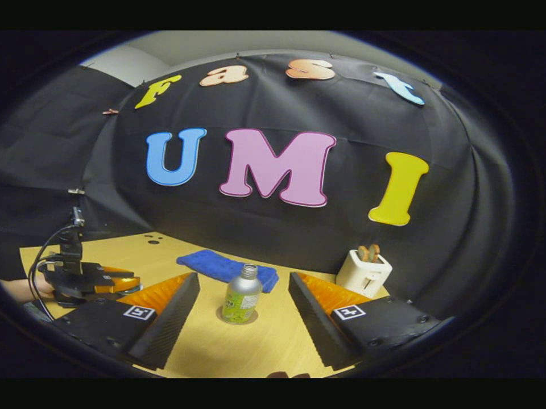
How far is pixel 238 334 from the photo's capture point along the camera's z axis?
11.55 inches

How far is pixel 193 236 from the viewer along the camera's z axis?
73.8 cm

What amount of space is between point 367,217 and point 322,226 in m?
0.16

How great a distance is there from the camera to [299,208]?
0.62 meters

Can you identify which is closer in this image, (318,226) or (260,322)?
(260,322)

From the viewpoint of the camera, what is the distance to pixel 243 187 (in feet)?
2.13

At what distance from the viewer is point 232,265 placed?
0.62 metres

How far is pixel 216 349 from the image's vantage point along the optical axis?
233 millimetres

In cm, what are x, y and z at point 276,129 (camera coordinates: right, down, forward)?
(2.3, -29.8, 60.7)

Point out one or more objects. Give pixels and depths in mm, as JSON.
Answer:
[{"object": "coaster", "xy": [219, 315], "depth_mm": 351}, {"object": "table", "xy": [198, 346], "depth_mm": 228}]

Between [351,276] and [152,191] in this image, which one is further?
[152,191]

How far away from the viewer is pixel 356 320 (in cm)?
6.5

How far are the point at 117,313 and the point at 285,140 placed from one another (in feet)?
2.12

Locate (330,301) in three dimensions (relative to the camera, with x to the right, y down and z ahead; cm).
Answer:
(3.7, 6.3, 9.4)

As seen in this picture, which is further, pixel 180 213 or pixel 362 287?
pixel 180 213

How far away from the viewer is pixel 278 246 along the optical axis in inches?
25.85

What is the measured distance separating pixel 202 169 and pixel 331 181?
47.4 centimetres

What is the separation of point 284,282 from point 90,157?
1.18 m
